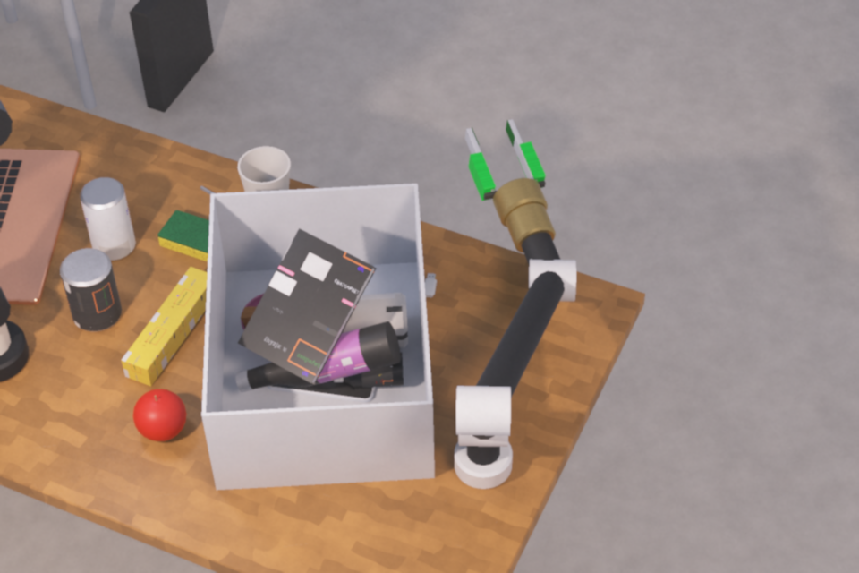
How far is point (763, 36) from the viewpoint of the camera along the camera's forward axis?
404.0 centimetres

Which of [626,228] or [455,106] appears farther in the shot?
[455,106]

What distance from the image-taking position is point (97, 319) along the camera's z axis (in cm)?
251.0

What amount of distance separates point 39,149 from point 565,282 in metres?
0.916

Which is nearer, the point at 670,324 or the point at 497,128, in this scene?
the point at 670,324

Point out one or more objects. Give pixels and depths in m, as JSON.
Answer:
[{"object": "box", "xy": [167, 329], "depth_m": 2.484}]

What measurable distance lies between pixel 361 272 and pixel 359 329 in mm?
80

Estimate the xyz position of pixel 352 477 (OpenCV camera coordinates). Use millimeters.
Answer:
(-105, 262, 2343)

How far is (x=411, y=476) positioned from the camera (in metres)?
2.349

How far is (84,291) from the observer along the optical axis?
2.461m

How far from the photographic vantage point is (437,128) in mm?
3854

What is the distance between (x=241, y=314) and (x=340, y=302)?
21.9cm

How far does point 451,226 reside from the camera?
365.6 cm

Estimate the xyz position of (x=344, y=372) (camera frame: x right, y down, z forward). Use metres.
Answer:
(-0.117, 0.118, 2.369)

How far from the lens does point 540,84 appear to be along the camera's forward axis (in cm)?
394.3

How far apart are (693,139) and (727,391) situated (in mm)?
706

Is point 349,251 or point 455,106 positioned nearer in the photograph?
point 349,251

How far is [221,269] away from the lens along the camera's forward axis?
2528 millimetres
